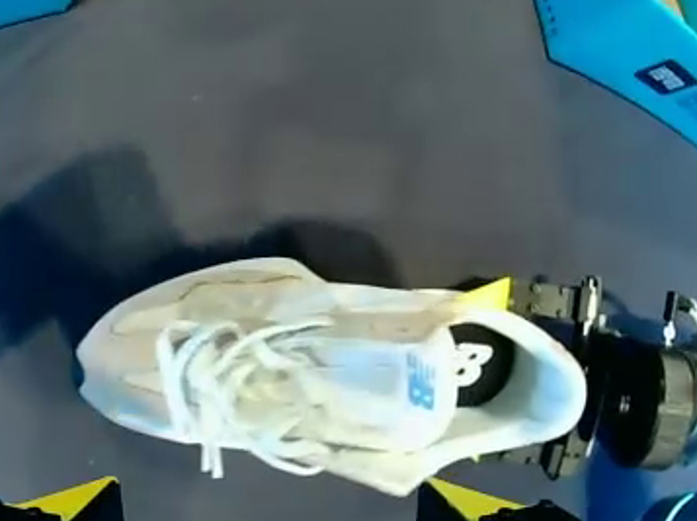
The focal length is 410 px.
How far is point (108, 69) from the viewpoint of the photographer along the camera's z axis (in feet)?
0.794

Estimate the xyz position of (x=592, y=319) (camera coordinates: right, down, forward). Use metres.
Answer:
(0.161, 0.030, 0.235)

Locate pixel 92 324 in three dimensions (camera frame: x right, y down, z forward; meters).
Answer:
(-0.172, 0.039, 0.238)

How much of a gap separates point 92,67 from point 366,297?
25.5 cm

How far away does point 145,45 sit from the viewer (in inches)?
9.78

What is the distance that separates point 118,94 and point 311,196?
0.157 metres

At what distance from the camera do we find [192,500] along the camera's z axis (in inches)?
9.84

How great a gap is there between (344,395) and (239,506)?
0.160m

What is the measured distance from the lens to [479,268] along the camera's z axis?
299 mm

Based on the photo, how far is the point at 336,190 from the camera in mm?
276

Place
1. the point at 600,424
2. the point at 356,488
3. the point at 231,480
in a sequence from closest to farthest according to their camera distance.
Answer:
the point at 600,424, the point at 231,480, the point at 356,488

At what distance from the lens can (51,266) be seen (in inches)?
9.13

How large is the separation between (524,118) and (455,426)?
249 mm

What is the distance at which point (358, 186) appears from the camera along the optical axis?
28.0 cm

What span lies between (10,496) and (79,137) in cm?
30.0

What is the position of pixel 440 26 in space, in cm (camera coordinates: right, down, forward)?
(8.3, -19.5, 29.9)

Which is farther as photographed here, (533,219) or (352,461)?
(533,219)

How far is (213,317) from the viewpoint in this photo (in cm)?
19.4

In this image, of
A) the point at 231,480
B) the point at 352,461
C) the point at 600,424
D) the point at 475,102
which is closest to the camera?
the point at 352,461

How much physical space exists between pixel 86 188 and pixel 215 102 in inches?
4.18

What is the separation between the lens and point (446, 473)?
11.52 inches

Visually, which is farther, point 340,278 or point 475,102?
point 475,102

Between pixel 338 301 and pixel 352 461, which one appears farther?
pixel 338 301
